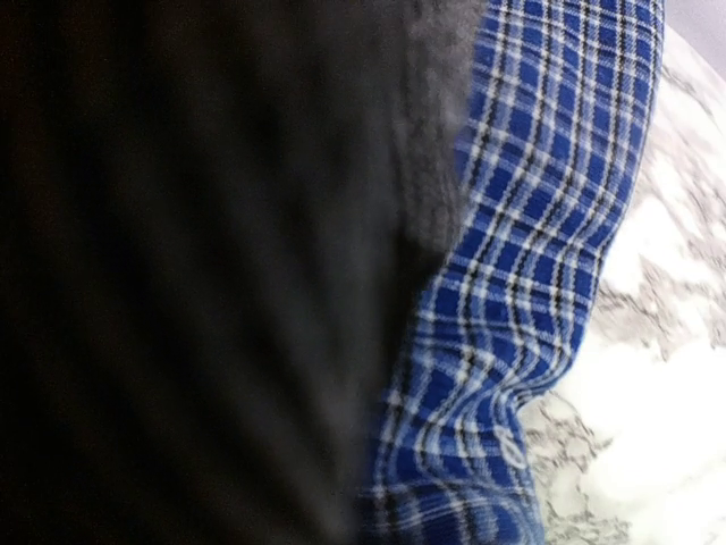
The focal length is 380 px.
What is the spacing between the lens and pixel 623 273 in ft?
0.418

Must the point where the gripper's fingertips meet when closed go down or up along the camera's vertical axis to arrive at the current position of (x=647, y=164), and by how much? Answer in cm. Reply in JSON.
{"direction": "up", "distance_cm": 10.7}

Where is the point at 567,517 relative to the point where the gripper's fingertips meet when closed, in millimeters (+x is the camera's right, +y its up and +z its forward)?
(72, -34, 17)

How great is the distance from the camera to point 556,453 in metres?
0.112

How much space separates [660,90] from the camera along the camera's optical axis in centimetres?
15.4

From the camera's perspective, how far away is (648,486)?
11.8 centimetres

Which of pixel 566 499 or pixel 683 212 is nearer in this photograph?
pixel 566 499

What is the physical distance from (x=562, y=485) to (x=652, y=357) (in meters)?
0.065

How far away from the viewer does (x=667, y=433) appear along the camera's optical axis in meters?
0.123

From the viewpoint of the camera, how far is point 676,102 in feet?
0.511

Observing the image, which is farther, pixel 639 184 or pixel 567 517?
pixel 639 184

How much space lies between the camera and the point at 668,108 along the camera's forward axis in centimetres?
15.3

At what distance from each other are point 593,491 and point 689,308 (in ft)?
0.308

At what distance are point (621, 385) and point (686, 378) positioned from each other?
0.162 ft

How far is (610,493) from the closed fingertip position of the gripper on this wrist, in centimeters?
10.1

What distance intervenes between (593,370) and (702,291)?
0.089 m

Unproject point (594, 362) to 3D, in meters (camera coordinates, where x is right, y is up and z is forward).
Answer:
(0.081, -0.030, 0.119)

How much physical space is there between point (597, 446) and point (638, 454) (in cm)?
2.7

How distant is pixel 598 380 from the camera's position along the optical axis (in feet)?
0.389

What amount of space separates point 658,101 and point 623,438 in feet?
0.563

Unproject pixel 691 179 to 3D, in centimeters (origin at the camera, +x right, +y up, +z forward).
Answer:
(16.9, 5.3, 14.7)

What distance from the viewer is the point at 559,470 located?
0.111 m

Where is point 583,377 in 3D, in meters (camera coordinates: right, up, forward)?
(0.075, -0.034, 0.118)

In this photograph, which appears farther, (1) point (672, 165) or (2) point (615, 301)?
(1) point (672, 165)
